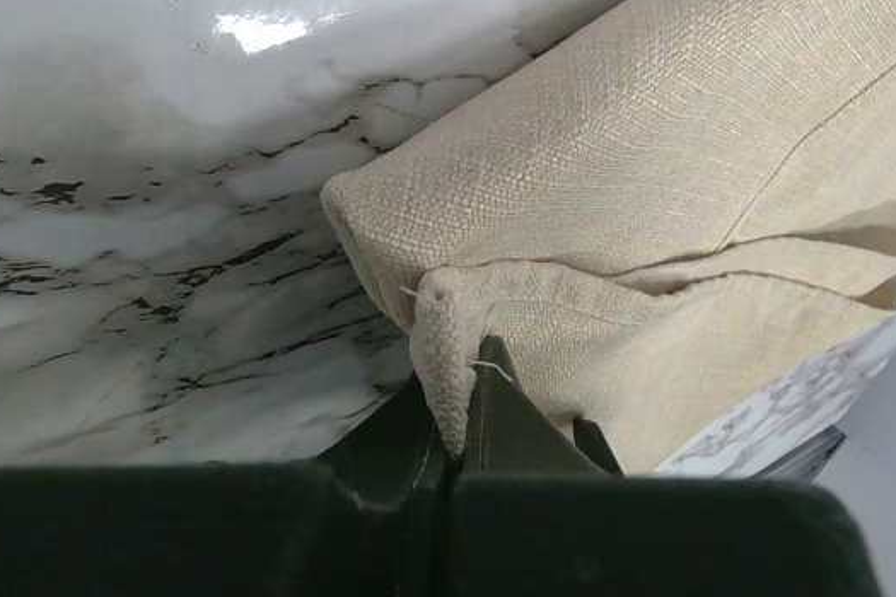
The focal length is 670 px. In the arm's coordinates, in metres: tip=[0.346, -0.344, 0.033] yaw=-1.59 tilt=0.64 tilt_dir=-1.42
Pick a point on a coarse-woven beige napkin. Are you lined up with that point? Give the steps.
Coarse-woven beige napkin: pixel (693, 197)
Spot straight below the gripper: (437, 310)
Offset right in the picture ≈ 0.076 m
Offset up in the picture ≈ 0.004 m
Picture right, in the arm's axes = (cos(yaw), sin(yaw)) = (cos(-1.59), sin(-1.59)) = (-0.019, -1.000)
Picture up, in the arm's axes = (-sin(yaw), cos(yaw)) = (1.000, -0.019)
Move = offset right * picture right + offset up * picture up = 0.076 * (-0.019, -1.000) + 0.004 * (1.000, -0.019) = (0.003, -0.076) m
Target = tip + move = (0.346, -0.344) + (0.003, -0.076) = (0.349, -0.420) m
Length of the move = sqrt(0.003^2 + (-0.076)^2) = 0.076 m
Lined up (within 0.02 m)? 0.076 >= 0.02, so no
